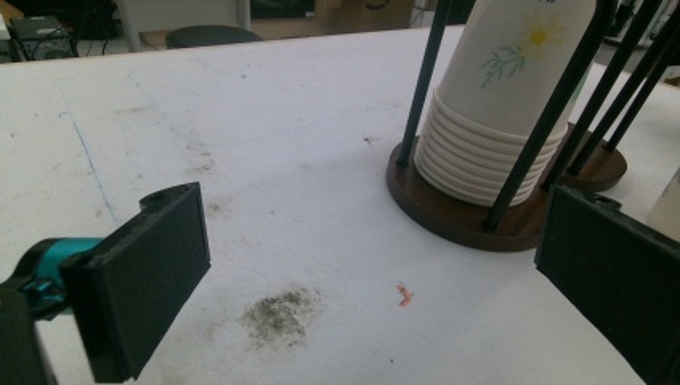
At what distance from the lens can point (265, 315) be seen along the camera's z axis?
0.458 feet

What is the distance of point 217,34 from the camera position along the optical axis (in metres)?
1.165

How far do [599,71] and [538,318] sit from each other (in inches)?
20.59

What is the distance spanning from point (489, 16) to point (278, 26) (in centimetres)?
258.3

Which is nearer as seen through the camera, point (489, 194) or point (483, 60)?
point (483, 60)

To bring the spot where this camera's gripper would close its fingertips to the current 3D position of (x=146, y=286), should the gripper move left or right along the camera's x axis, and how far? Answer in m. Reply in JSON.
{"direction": "left", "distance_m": 0.046}

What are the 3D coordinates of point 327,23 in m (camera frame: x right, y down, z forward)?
(-0.093, -1.282, 2.629)

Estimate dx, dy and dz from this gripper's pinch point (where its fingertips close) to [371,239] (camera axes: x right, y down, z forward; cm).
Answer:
(0.6, 1.7, 6.6)

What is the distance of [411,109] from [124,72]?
26.7cm

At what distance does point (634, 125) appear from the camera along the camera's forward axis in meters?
0.349

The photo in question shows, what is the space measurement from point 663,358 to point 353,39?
49.4cm

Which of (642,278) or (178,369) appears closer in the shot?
(642,278)

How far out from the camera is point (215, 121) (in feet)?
0.851

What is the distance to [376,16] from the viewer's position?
2430mm

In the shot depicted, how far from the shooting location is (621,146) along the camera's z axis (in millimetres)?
306

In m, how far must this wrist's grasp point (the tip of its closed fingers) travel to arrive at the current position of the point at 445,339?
0.067

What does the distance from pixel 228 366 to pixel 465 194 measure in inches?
5.58

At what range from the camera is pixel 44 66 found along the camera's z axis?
303 millimetres

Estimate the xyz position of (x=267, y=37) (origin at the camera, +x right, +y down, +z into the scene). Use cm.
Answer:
(-51.5, -108.8, 243.9)

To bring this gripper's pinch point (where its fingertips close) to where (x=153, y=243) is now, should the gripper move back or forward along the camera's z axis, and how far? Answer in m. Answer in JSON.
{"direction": "back", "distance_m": 0.046}

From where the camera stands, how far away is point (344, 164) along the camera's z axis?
9.14 inches

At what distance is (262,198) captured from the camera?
19.6cm

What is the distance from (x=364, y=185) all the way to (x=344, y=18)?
259.1 cm

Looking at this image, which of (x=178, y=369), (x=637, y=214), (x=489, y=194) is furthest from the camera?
(x=637, y=214)

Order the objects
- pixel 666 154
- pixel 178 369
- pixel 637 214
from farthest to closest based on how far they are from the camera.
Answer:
pixel 666 154, pixel 637 214, pixel 178 369

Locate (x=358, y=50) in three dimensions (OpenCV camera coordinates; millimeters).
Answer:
(23, -183, 448)

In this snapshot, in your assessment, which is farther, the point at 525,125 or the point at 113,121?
the point at 113,121
